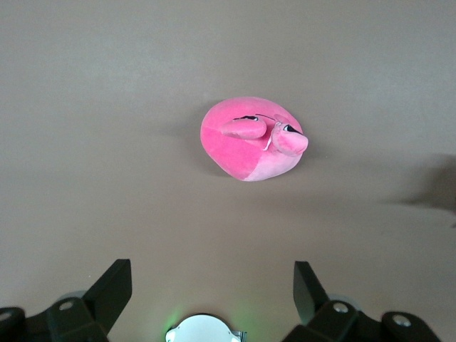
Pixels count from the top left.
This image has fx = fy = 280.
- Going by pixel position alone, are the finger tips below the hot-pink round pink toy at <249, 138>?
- Yes
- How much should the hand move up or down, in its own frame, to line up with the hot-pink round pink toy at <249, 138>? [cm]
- Up 9.2 cm
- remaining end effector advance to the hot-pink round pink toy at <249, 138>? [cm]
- Roughly 23.3 cm
